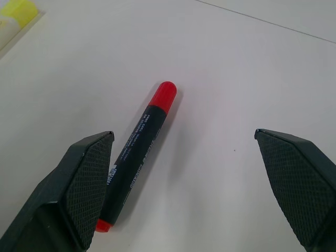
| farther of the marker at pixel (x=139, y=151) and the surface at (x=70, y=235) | the marker at pixel (x=139, y=151) |
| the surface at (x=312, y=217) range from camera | 63 millimeters |
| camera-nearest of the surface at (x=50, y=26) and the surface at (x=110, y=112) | the surface at (x=110, y=112) |
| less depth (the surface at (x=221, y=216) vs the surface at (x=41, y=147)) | the surface at (x=221, y=216) |
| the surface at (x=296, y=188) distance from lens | 70 millimeters |
